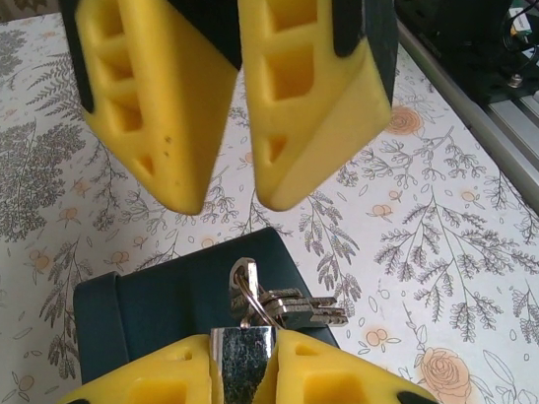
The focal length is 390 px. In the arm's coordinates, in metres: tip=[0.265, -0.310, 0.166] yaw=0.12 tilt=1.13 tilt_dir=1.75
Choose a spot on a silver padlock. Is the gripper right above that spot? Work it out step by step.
Silver padlock: pixel (241, 374)
Spot straight below the gripper: (242, 352)
Offset right in the image ≈ 0.002 m
Offset up in the image ≈ -0.008 m
Image right, in the arm's axes = (cos(yaw), sin(yaw)) = (cos(0.12), sin(0.12)) = (0.993, 0.120)
Image up, in the arm's axes = (-sin(yaw), cos(yaw)) = (-0.120, 0.993)
Move = offset right · image right + offset up · image up = 0.002 · (0.993, 0.120) + (-0.008) · (-0.120, 0.993) = (0.003, -0.008) m
Target = tip + move = (0.265, -0.310) + (0.003, -0.008) = (0.268, -0.318) m
Length of the move = √(0.003² + (-0.008)²) = 0.009 m
Lined up (within 0.02 m)? 0.009 < 0.02, so yes
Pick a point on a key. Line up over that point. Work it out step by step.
Key: pixel (248, 276)
Spot straight below the gripper: (242, 352)
Offset right in the image ≈ 0.004 m
Offset up in the image ≈ 0.016 m
Image right, in the arm's axes = (cos(yaw), sin(yaw)) = (cos(0.12), sin(0.12)) = (0.993, 0.120)
Image up, in the arm's axes = (-sin(yaw), cos(yaw)) = (-0.120, 0.993)
Move = offset right · image right + offset up · image up = 0.004 · (0.993, 0.120) + 0.016 · (-0.120, 0.993) = (0.002, 0.016) m
Target = tip + move = (0.265, -0.310) + (0.002, 0.016) = (0.267, -0.294) m
Length of the move = √(0.002² + 0.016²) = 0.016 m
Lined up before the move (within 0.02 m)? 0.016 < 0.02, so yes
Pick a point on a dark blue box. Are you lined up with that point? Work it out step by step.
Dark blue box: pixel (163, 305)
Spot straight below the gripper: (242, 352)
Offset right in the image ≈ -0.028 m
Offset up in the image ≈ 0.022 m
Image right, in the arm's axes = (cos(yaw), sin(yaw)) = (cos(0.12), sin(0.12)) = (0.993, 0.120)
Image up, in the arm's axes = (-sin(yaw), cos(yaw)) = (-0.120, 0.993)
Move = offset right · image right + offset up · image up = -0.028 · (0.993, 0.120) + 0.022 · (-0.120, 0.993) = (-0.030, 0.018) m
Target = tip + move = (0.265, -0.310) + (-0.030, 0.018) = (0.235, -0.292) m
Length of the move = √((-0.030)² + 0.018²) = 0.035 m
Lined up (within 0.02 m)? 0.035 ≥ 0.02, so no
